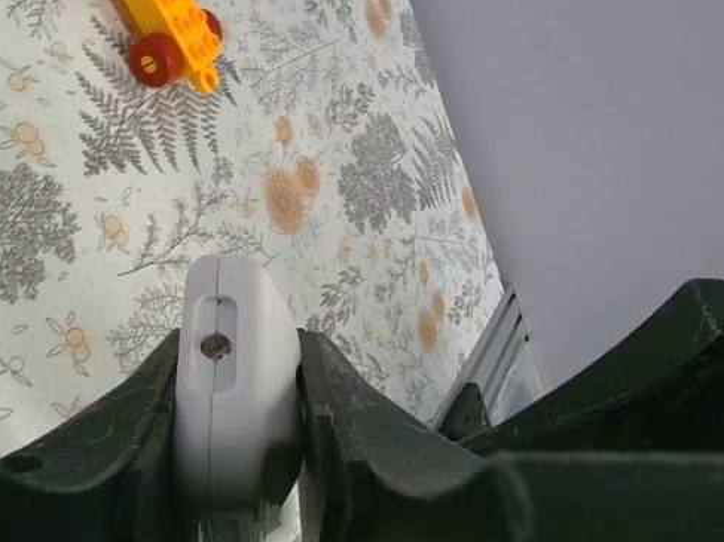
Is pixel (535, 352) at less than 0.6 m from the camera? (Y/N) N.
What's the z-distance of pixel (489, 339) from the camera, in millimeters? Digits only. 733
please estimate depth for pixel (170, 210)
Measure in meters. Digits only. 0.34
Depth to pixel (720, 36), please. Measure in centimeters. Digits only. 65
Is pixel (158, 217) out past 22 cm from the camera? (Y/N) Y.
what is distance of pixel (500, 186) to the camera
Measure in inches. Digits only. 31
